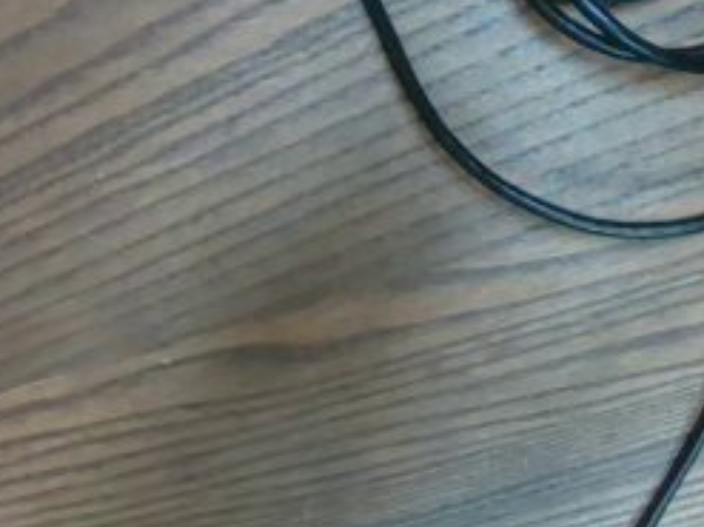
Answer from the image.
Q: Determine whether the surface at (611, 98) is positioned at a distance of less than 50 centimetres from the camera.
A: yep
Q: Depth reading at the surface at (503, 66)?
A: 27.7 centimetres
Q: Looking at this photo, what's the depth of the surface at (166, 149)?
A: 29.0 centimetres
Q: What distance separates the surface at (195, 380) from the surface at (203, 72)?
A: 9.3 centimetres
Q: What's the camera's distance to the surface at (203, 72)?
A: 28.7 centimetres
Q: distance camera the surface at (195, 380)
A: 29.6 centimetres
Q: Depth estimate for the surface at (551, 169), please.
A: 27.9 centimetres
Q: How far is the surface at (346, 522) from me, looking through this camera?
A: 29.6 centimetres
